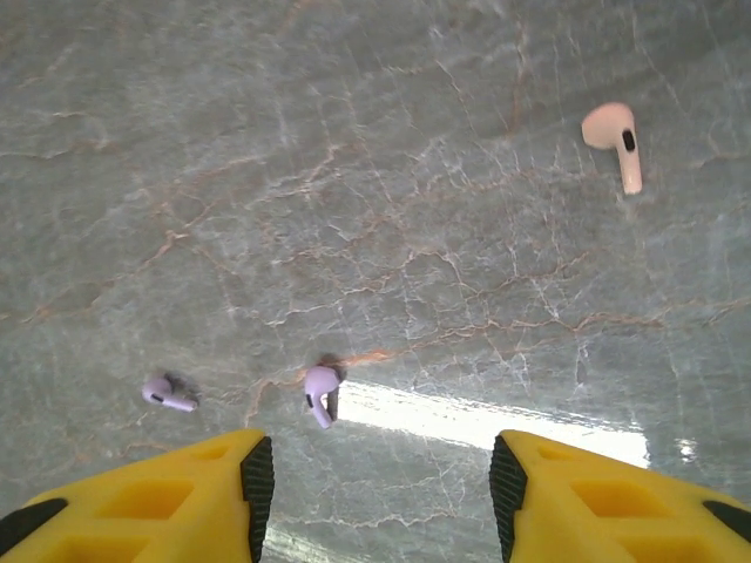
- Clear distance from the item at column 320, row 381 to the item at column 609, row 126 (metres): 0.144 meters
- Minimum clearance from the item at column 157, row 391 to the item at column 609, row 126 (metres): 0.234 meters
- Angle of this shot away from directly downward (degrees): 23°
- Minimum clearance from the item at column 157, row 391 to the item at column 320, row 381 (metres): 0.081 meters
